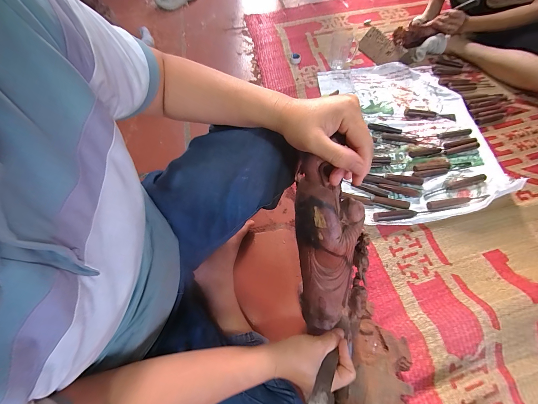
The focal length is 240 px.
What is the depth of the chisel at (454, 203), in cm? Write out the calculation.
Endpoints: (426, 205), (489, 196)
Physical span ≈ 17.6 cm
Span in pixels = sqrt((489 - 426)^2 + (205 - 196)^2) = 64 px
Distance = focal length * physical span / span in pixels = 240 * 17.6 / 64 = 66.0 cm
